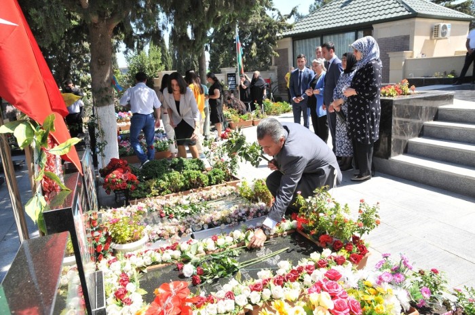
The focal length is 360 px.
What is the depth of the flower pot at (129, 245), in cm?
317.8
